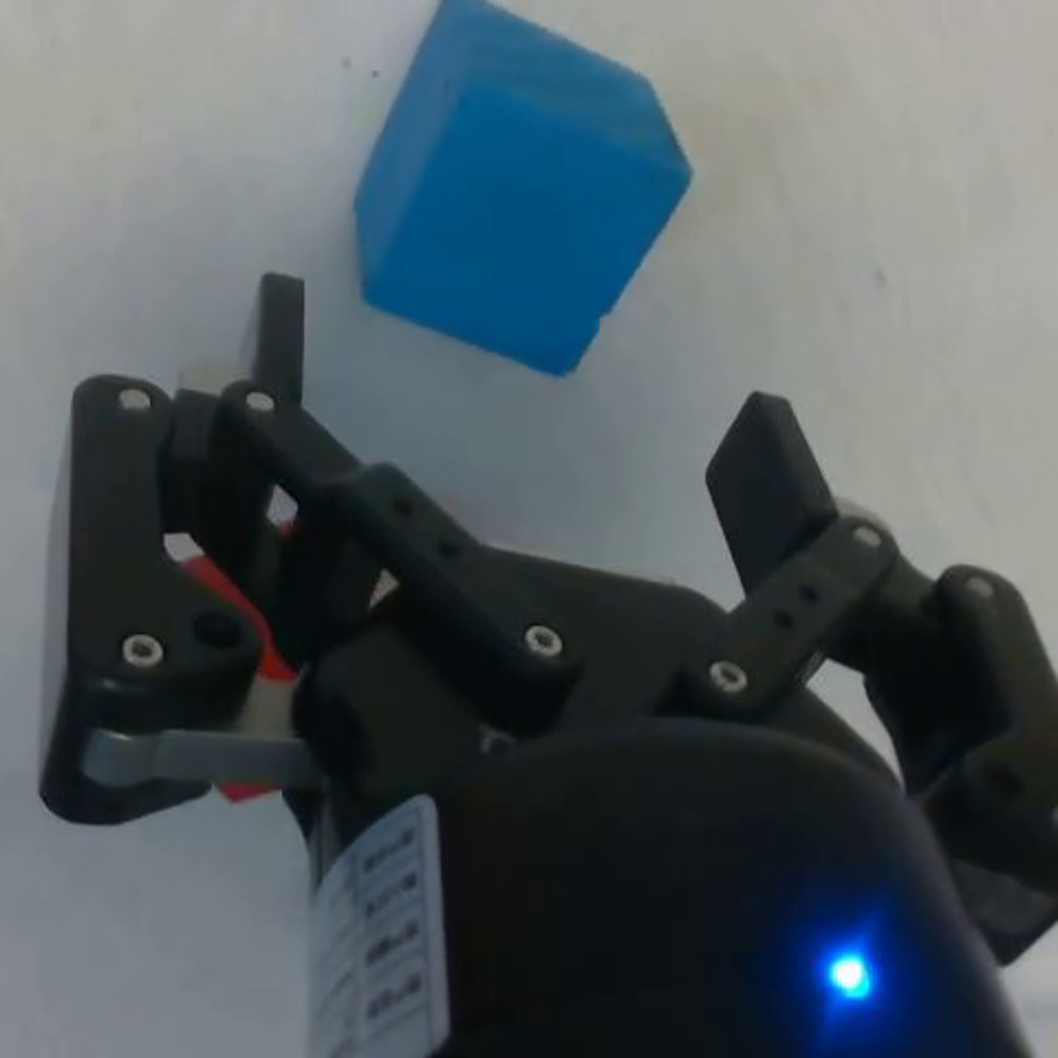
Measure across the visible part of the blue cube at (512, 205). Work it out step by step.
True span ≈ 6.6 cm
Endpoints: (453, 335), (584, 49)
Span in pixels = sqrt((584 - 453)^2 + (335 - 49)^2) = 315 px
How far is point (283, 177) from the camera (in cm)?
30.6
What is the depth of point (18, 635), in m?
0.40
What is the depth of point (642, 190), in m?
0.25
